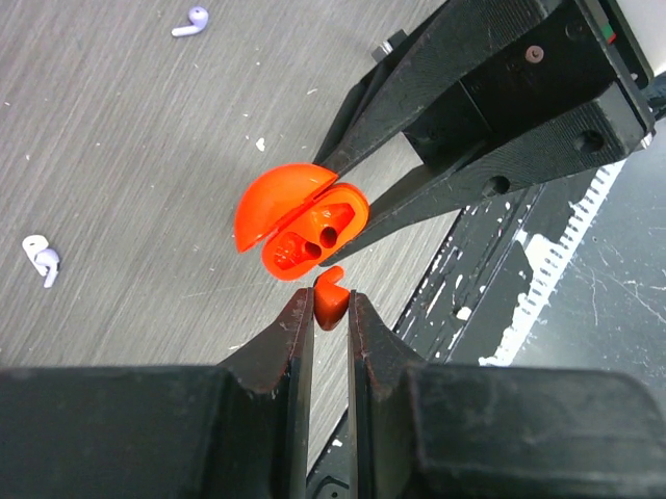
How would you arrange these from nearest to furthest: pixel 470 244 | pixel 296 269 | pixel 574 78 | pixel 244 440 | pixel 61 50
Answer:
pixel 244 440
pixel 574 78
pixel 296 269
pixel 61 50
pixel 470 244

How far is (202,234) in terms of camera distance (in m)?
0.35

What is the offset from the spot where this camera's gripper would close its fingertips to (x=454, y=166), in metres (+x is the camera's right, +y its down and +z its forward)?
(0.047, -0.048, 0.003)

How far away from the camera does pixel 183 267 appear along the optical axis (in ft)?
1.16

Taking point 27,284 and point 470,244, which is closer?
point 27,284

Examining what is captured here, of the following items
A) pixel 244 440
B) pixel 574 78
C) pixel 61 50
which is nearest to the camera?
pixel 244 440

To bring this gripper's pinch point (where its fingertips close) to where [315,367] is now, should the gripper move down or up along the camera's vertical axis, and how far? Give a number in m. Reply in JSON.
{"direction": "down", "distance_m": 0.092}

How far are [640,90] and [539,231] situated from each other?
29.8 cm

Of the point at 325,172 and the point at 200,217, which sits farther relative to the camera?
the point at 200,217

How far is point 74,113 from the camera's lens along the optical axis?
0.32 m

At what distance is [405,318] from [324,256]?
0.25 metres

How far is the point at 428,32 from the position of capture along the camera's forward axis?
0.13 m

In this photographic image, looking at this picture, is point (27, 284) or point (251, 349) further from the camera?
point (27, 284)

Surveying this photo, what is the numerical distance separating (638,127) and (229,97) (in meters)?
0.30

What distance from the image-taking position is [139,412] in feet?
0.11

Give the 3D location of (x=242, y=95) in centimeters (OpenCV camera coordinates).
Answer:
(-7.7, -13.3, 34.6)

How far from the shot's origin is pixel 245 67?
34.4 centimetres

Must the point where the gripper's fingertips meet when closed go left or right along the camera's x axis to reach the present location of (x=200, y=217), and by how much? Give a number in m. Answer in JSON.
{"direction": "left", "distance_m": 0.112}

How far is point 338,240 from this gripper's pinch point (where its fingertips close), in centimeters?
2.3

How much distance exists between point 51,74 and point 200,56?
116 millimetres

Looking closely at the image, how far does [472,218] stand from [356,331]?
0.32 meters

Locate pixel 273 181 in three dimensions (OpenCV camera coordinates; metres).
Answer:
(-0.021, -0.024, 0.142)

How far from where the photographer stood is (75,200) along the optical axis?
1.087 feet

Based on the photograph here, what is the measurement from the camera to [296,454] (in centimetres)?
8.0

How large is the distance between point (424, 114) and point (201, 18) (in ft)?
0.78

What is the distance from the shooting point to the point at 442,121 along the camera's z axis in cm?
18.1

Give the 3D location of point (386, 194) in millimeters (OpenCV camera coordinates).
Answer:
(25, -26, 190)
